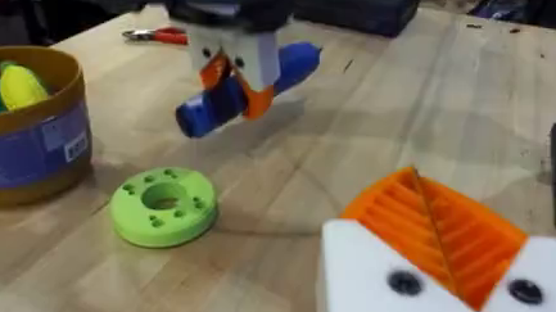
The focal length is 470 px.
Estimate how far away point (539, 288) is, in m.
0.112
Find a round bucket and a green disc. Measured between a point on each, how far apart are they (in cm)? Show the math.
Round bucket: pixel (12, 156), depth ≈ 37.4 cm
Green disc: pixel (163, 202), depth ≈ 42.0 cm
Offset in the image plane ≈ 11.5 cm
Depth offset = 42.0 - 37.4 = 4.6 cm
Total distance = √(offset in the image plane² + depth offset²) = √(11.5² + 4.6²) = 12.4 cm
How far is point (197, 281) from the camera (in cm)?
35.6
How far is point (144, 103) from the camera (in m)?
0.571
